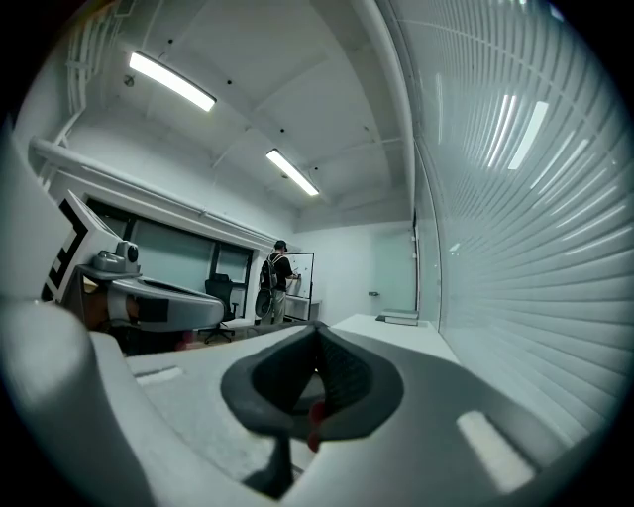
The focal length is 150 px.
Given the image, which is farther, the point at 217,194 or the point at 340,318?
the point at 340,318

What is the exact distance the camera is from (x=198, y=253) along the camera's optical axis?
2582 mm

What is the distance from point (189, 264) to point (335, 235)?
3.33 metres

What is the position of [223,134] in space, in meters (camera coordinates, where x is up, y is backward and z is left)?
(2.134, -2.017, 1.701)

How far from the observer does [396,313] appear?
94.6cm

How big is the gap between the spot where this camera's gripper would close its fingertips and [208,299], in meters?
0.10

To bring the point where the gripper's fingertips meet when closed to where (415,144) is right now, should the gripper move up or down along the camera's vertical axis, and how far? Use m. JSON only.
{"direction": "up", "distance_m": 1.038}

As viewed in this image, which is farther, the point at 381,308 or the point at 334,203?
the point at 334,203

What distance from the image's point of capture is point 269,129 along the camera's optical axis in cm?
199.9

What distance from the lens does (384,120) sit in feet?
5.89

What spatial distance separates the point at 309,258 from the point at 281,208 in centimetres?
194.3

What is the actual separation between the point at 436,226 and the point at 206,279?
371.4cm

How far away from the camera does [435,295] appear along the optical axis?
807 millimetres

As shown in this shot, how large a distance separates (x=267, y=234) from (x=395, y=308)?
320.6 centimetres

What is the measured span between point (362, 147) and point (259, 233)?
8.824 ft

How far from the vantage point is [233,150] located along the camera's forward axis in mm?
2415

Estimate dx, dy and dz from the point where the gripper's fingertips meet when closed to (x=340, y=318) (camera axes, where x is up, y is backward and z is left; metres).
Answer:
(-1.415, -3.048, -0.506)

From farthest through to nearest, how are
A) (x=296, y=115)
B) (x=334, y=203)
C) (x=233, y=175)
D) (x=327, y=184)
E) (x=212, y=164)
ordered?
(x=334, y=203)
(x=327, y=184)
(x=233, y=175)
(x=212, y=164)
(x=296, y=115)

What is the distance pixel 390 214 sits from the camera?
315.4cm

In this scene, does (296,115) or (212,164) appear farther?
(212,164)

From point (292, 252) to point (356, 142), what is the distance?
3143mm

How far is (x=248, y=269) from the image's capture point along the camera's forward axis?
363.2cm

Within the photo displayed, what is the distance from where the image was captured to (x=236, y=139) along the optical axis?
2.16 meters

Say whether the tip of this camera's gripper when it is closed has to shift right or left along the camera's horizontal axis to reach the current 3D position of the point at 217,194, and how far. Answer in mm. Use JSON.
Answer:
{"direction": "left", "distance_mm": 2003}

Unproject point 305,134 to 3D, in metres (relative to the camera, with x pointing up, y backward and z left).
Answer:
(2.073, -2.226, 0.213)

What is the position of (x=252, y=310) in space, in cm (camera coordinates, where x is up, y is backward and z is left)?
(-141.9, -335.9, 160.2)

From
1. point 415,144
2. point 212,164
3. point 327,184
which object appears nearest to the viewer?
point 415,144
